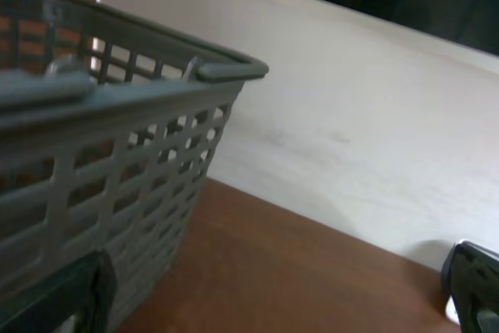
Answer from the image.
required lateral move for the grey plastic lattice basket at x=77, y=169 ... left
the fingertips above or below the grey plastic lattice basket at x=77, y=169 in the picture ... below
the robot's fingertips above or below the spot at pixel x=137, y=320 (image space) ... above
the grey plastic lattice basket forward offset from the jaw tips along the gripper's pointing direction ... 6.7 cm
